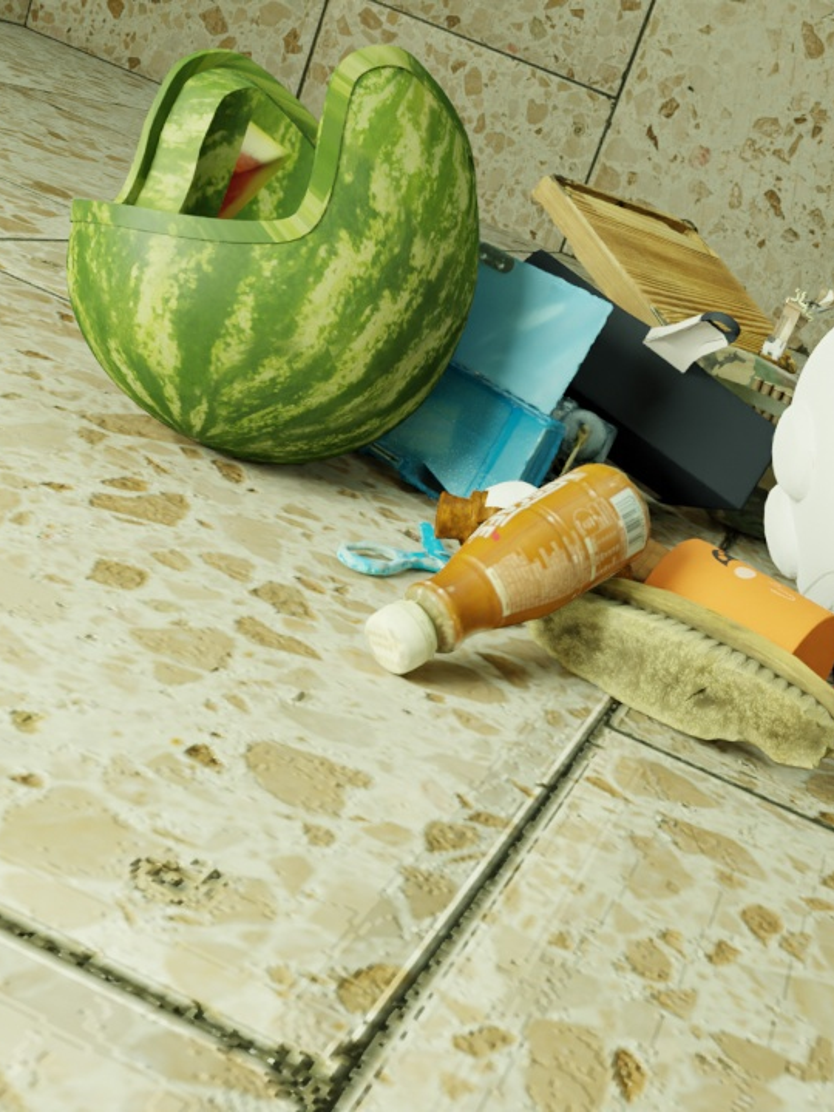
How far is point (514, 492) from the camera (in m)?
0.793
